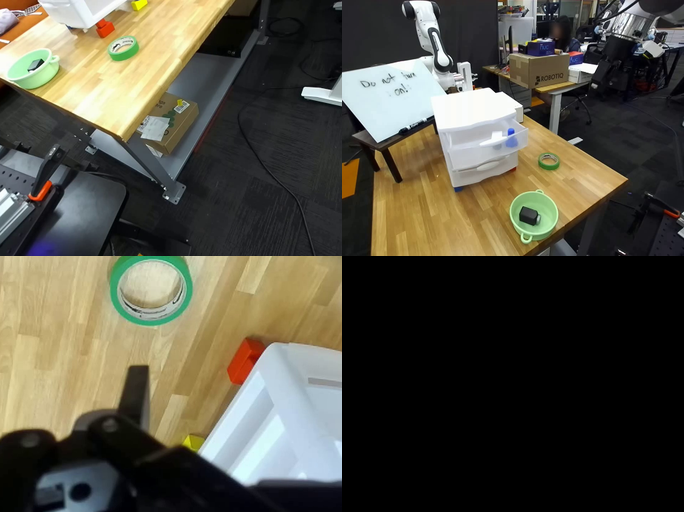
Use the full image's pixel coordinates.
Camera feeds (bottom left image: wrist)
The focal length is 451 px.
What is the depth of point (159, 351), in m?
0.63
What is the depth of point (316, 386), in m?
0.50
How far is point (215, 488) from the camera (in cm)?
8.6
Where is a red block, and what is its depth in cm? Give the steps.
Pixel: (244, 360)
Opposite edges: (231, 381), (256, 340)
Size in the image = √((256 − 231)² + (381 − 340)²) = 48 px
Real size ≈ 7.0 cm
Distance = focal length × real size / size in the image = 451 × 7.0 / 48 = 65.8 cm
